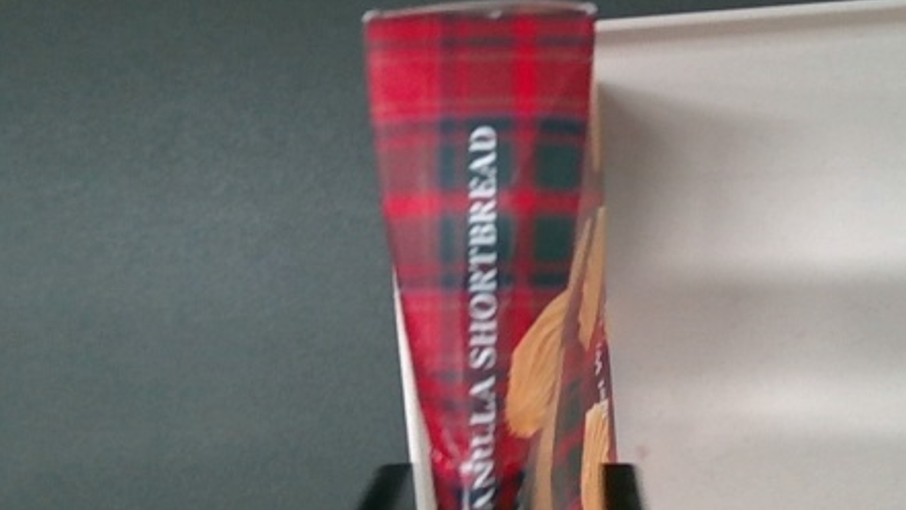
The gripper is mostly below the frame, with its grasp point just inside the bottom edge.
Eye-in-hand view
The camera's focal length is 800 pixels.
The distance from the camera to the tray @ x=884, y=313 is 242mm.
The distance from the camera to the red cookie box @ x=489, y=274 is 132mm.
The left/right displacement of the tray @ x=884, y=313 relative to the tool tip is 112mm right.
